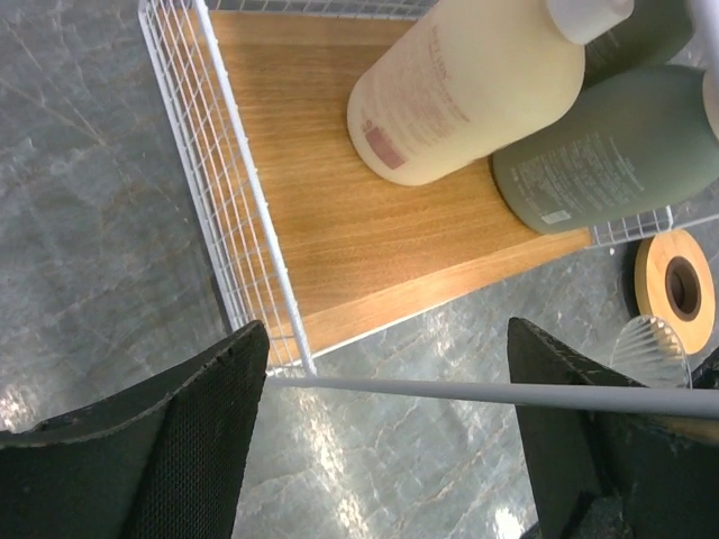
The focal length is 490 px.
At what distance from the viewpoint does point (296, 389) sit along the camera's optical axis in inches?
10.59

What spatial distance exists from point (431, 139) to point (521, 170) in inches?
4.01

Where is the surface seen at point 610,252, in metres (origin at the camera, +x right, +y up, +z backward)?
(0.229, 0.016, -0.425)

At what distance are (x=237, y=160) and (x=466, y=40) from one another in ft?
0.415

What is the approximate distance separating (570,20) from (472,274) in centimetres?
18.3

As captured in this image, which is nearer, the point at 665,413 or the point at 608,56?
the point at 665,413

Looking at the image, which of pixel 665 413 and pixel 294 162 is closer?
pixel 665 413

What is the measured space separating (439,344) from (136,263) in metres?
0.186

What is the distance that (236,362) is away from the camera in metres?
0.120

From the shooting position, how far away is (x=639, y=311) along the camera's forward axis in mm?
411

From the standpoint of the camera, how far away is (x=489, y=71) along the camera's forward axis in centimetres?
20.6

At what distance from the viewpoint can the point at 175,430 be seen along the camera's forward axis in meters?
0.086

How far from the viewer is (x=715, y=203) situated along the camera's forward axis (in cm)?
53.7

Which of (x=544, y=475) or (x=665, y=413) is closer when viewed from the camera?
(x=665, y=413)

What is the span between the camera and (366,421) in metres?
0.287

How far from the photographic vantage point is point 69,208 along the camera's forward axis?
9.09 inches

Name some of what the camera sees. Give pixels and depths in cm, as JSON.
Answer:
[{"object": "green bottle", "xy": [618, 152], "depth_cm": 27.2}, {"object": "cream bottle", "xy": [461, 90], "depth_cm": 21.9}]

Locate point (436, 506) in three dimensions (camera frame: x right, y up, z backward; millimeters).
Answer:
(49, -150, -301)
